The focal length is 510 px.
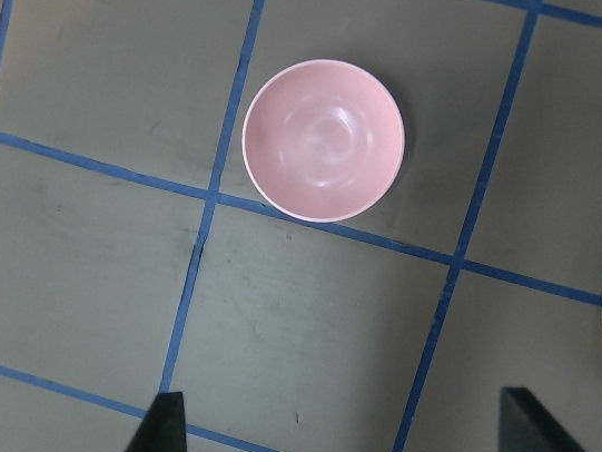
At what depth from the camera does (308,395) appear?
0.51m

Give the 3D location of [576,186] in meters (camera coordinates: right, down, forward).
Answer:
(0.249, -0.036, 0.464)

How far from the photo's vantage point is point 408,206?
0.48 meters

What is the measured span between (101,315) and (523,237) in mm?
417

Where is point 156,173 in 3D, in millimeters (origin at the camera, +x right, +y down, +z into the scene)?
(-141, -52, 500)

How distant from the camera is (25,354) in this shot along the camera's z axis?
0.54m

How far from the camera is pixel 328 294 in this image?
498mm

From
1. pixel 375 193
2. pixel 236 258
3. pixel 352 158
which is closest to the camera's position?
pixel 375 193

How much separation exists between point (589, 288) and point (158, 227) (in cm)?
41.0

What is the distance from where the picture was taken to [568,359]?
0.48m

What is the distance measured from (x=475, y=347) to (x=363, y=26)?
0.32 meters

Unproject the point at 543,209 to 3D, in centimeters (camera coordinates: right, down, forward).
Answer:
(22.1, -1.5, 46.9)

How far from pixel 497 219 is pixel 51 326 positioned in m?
0.45

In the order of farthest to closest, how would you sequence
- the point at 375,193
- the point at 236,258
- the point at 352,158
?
the point at 236,258 > the point at 352,158 > the point at 375,193

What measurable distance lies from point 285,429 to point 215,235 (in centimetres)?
20.6

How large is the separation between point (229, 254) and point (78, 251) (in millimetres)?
155

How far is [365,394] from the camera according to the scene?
1.663ft

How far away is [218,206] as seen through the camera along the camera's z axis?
0.50 meters

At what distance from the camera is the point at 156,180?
50.1 centimetres

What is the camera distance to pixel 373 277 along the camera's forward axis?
0.49 meters

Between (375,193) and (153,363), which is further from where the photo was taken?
(153,363)

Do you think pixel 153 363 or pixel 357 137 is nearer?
pixel 357 137

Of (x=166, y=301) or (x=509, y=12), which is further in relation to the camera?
(x=166, y=301)
